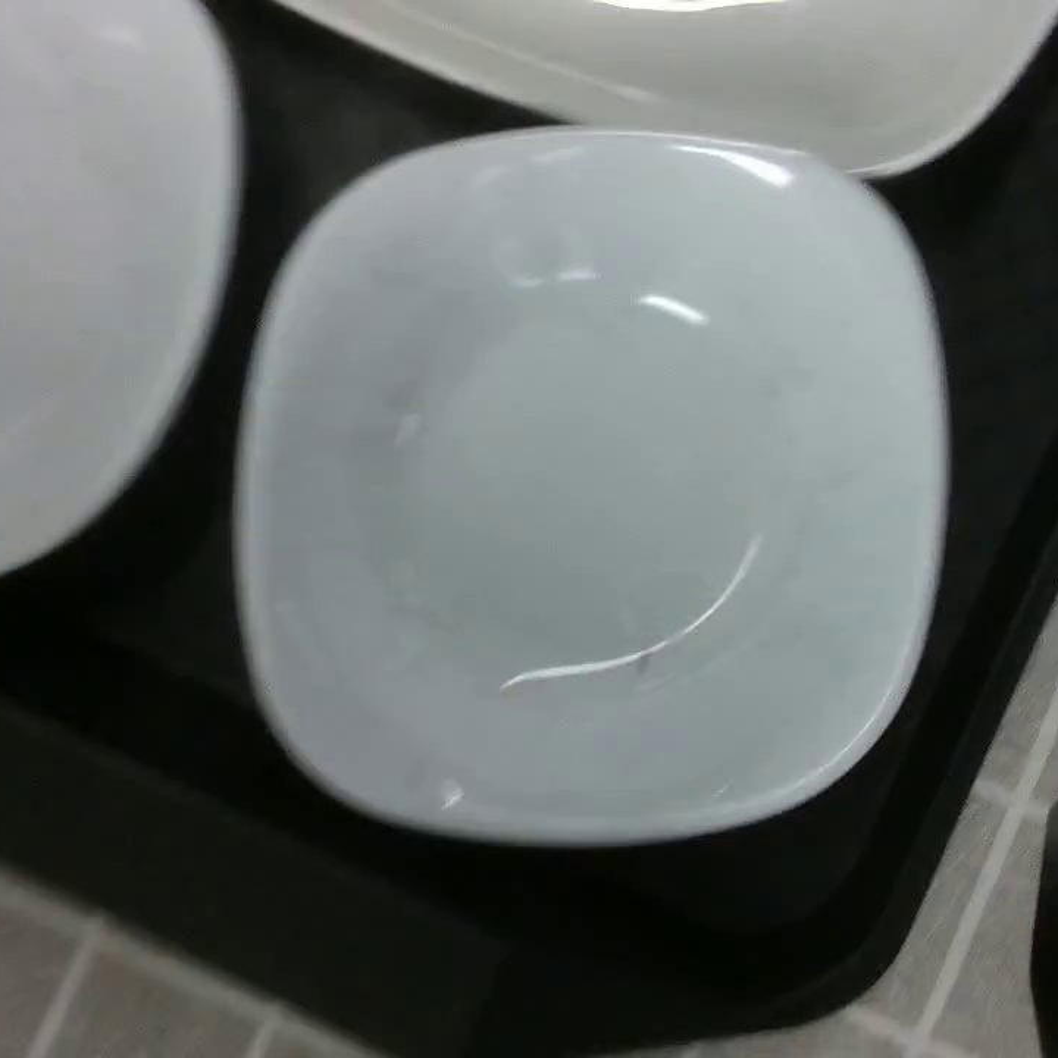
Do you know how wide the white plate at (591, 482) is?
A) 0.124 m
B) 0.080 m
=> A)
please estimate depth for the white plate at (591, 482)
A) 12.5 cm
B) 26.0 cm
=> B)
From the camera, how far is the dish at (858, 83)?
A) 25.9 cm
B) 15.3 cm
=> A)
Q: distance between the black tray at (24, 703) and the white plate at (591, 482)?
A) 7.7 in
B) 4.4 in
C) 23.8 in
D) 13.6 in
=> B)
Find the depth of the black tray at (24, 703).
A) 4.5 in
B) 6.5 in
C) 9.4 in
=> C)
